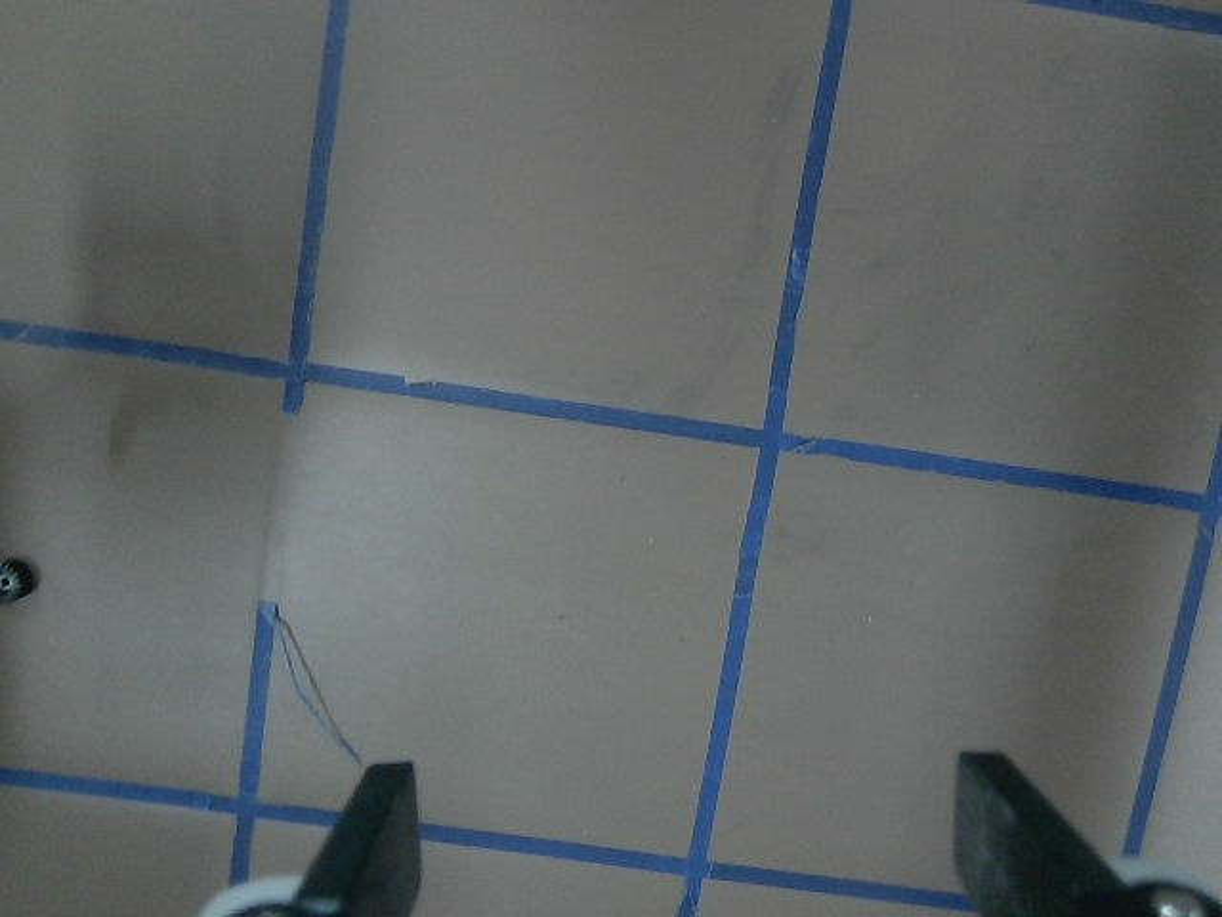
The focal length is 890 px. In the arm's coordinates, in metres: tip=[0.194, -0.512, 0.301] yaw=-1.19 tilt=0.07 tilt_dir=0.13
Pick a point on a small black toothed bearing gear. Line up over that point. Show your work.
Small black toothed bearing gear: pixel (20, 583)
Spot straight below the gripper: (630, 543)
Offset right in the image ≈ -0.315 m
Offset up in the image ≈ -0.013 m
Image right, in the arm's axes = (cos(yaw), sin(yaw)) = (cos(-1.19), sin(-1.19)) = (0.372, -0.928)
Image up, in the arm's axes = (-sin(yaw), cos(yaw)) = (0.928, 0.372)
Move = offset right × image right + offset up × image up = -0.315 × (0.372, -0.928) + (-0.013) × (0.928, 0.372) = (-0.129, 0.287) m
New position = tip + move = (0.194, -0.512) + (-0.129, 0.287) = (0.065, -0.225) m
Distance to move = √((-0.129)² + 0.287²) = 0.315 m
Lined up to begin with (within 0.02 m)? 0.315 ≥ 0.02, so no
